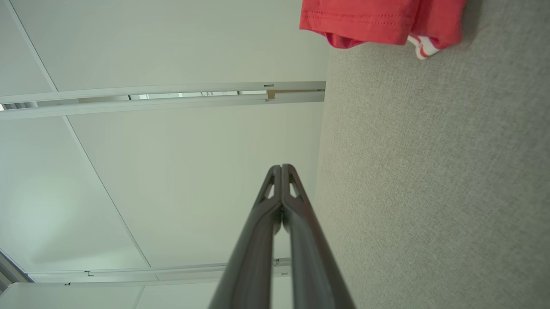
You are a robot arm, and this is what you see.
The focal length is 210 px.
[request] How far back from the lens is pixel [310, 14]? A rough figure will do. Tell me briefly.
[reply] Roughly 22 centimetres from the viewpoint.
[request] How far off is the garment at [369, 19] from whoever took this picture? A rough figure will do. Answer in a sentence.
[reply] It's 15 centimetres away.
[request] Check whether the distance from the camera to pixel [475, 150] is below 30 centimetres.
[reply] yes
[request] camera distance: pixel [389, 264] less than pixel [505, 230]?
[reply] no
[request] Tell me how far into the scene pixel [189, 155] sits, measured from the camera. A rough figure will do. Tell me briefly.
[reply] Approximately 77 centimetres.
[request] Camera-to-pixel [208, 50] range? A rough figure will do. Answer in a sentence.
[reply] Pixel [208, 50] sits about 62 centimetres away.
